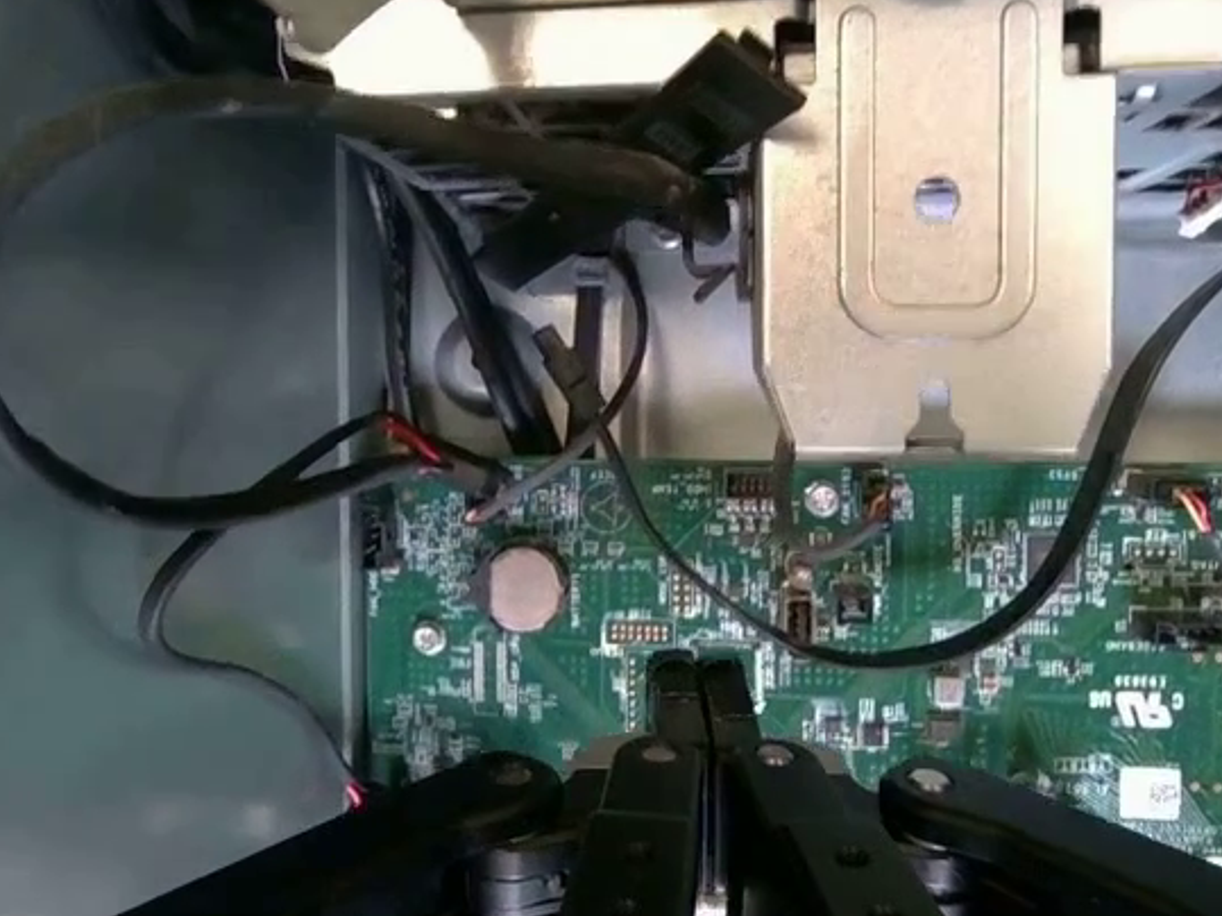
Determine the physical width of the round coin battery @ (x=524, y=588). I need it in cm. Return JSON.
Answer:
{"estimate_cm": 2.2}
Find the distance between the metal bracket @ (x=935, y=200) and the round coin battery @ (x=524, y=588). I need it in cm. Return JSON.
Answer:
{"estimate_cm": 13.0}
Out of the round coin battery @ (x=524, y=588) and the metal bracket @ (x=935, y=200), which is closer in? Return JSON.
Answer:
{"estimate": "metal bracket"}
